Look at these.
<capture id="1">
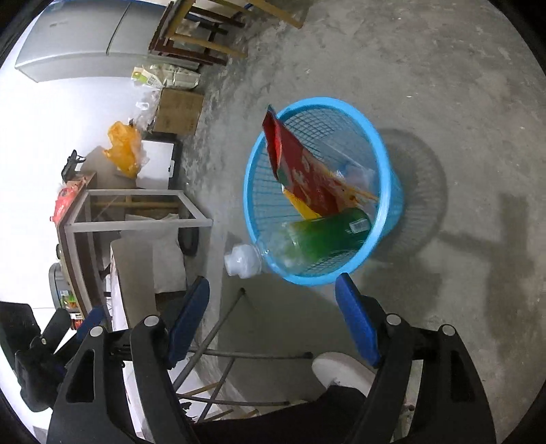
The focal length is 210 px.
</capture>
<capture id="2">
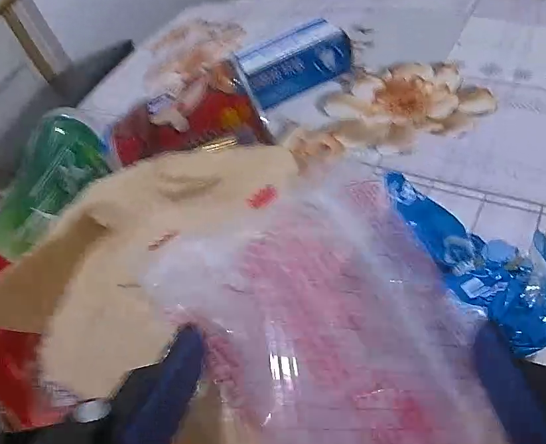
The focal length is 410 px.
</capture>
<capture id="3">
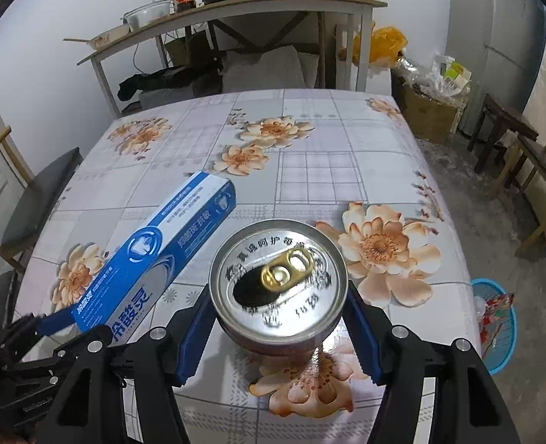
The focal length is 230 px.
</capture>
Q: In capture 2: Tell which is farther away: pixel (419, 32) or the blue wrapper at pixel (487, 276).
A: Pixel (419, 32)
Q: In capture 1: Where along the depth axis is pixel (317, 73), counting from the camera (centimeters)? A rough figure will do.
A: 45 cm
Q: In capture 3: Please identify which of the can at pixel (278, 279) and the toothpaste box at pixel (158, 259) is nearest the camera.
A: The can
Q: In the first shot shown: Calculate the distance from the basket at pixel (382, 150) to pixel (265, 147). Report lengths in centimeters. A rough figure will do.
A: 21 cm
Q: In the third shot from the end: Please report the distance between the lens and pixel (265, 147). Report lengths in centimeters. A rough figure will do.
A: 32 cm
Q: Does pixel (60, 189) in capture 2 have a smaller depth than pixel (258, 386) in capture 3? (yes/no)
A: No
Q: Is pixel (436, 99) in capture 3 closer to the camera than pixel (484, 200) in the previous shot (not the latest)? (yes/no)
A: No
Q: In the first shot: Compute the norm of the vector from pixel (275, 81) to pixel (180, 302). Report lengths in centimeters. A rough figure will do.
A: 72 cm
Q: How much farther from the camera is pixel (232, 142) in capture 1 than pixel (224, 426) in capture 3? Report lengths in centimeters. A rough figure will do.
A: 68 cm
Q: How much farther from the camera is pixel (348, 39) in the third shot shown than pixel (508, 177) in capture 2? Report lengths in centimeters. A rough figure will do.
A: 68 cm
